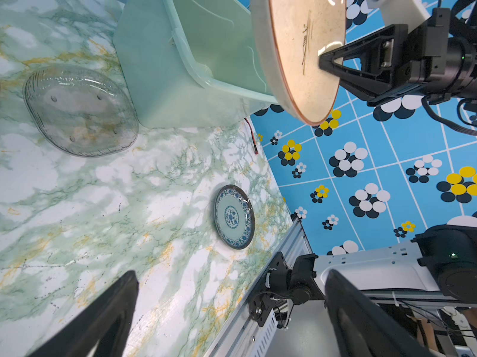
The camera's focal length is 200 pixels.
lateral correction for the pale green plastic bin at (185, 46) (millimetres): 58 to the left
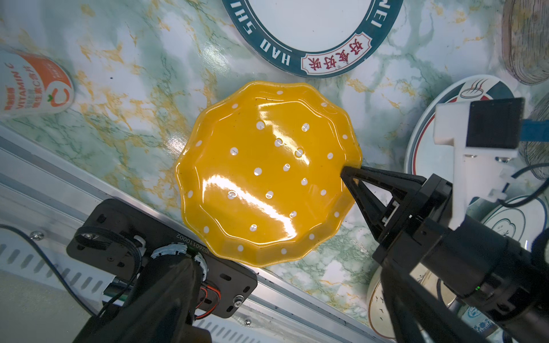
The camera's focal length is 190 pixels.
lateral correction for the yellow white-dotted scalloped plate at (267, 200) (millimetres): 18 to the left
